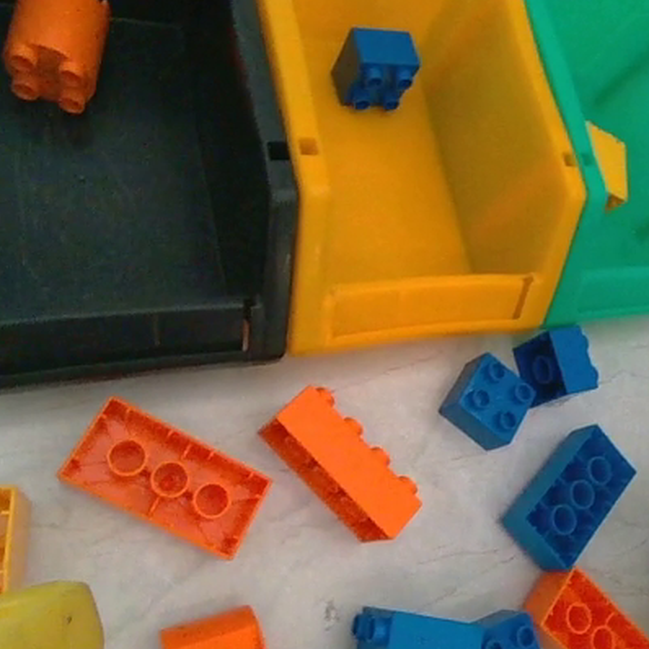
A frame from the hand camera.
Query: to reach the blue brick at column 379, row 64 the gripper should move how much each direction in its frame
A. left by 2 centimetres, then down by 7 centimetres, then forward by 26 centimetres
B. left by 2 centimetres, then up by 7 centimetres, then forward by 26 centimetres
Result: B
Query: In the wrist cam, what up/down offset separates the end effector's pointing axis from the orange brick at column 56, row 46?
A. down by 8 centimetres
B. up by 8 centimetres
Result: B
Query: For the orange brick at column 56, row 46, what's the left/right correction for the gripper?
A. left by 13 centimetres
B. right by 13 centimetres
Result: A
